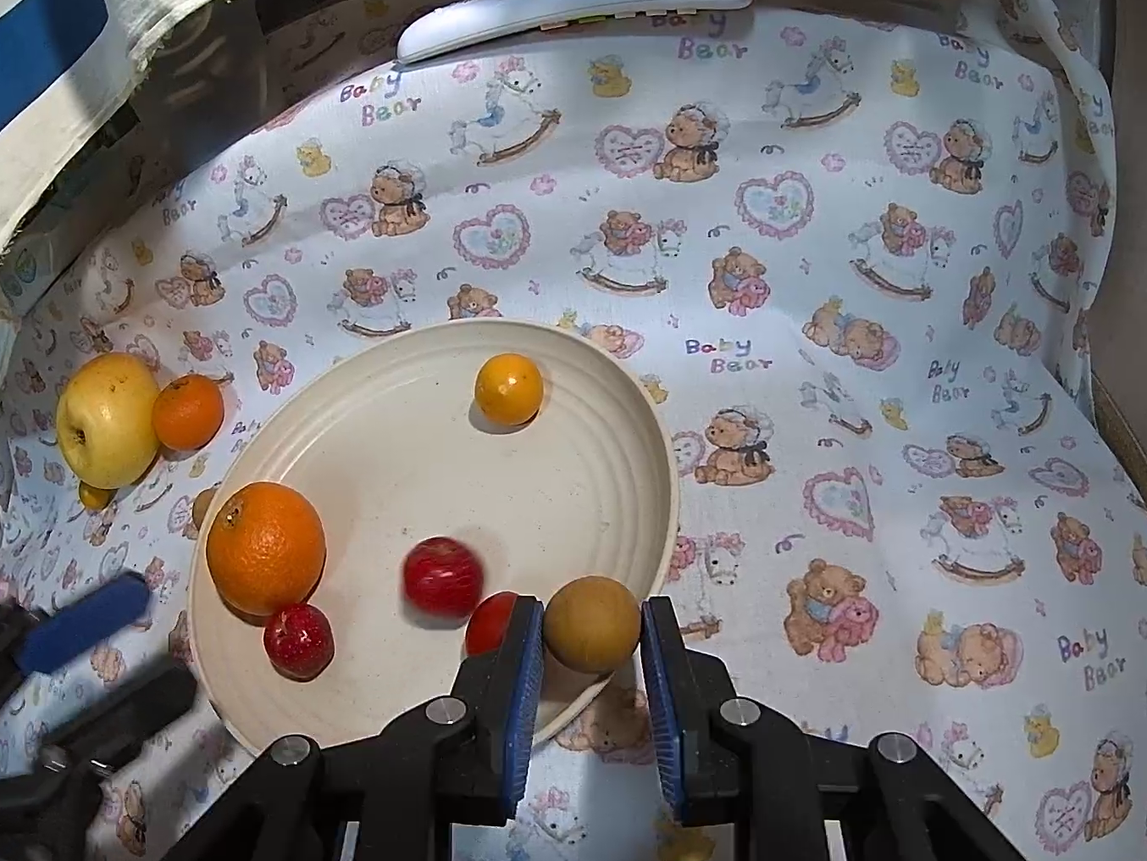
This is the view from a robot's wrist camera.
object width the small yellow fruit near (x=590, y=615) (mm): 22
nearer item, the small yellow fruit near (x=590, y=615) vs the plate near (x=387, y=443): small yellow fruit
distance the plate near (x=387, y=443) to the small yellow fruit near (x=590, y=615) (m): 0.14
